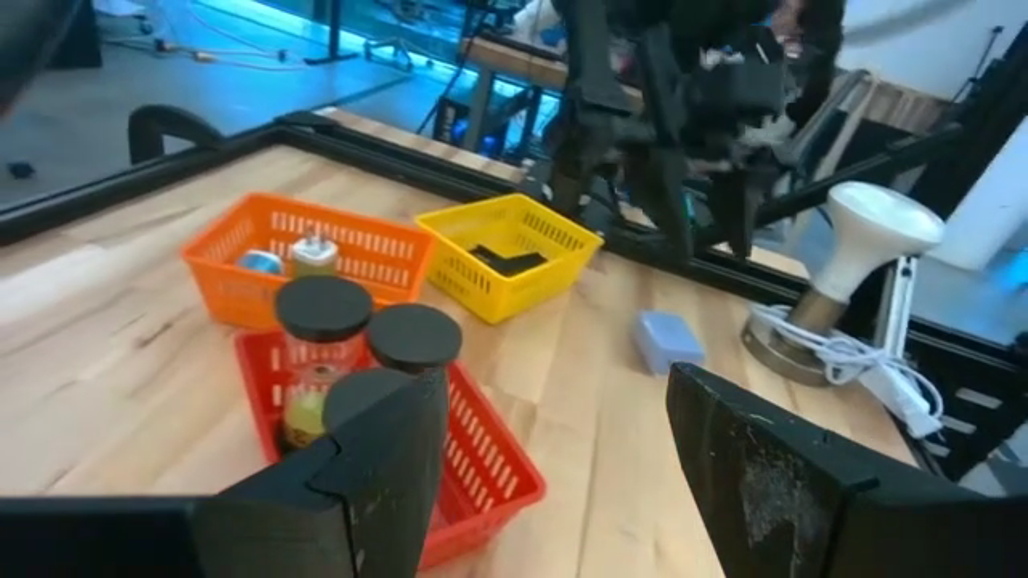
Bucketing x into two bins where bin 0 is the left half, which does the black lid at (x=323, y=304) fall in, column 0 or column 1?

column 0

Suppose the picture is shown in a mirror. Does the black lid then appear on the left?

no

